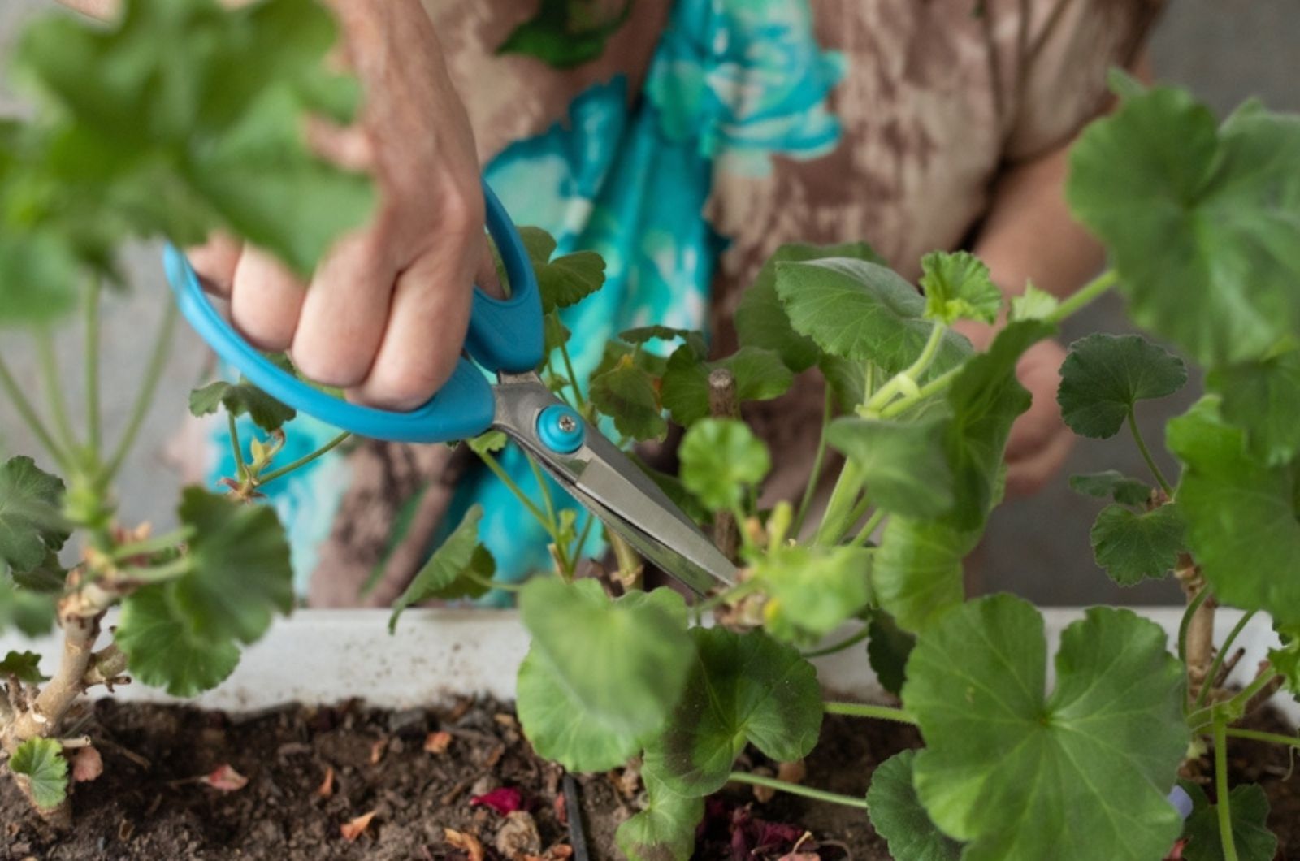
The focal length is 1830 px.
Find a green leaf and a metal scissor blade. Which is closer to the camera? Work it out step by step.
Green leaf: at (987, 419), depth ≈ 52.4 cm
Metal scissor blade: at (615, 491), depth ≈ 58.1 cm
Compare the depths: 52.4 < 58.1
Closer: green leaf
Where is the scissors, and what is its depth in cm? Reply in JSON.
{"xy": [491, 406], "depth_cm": 56.2}
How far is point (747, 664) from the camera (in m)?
0.582
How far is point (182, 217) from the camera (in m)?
0.401
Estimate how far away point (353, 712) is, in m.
0.701
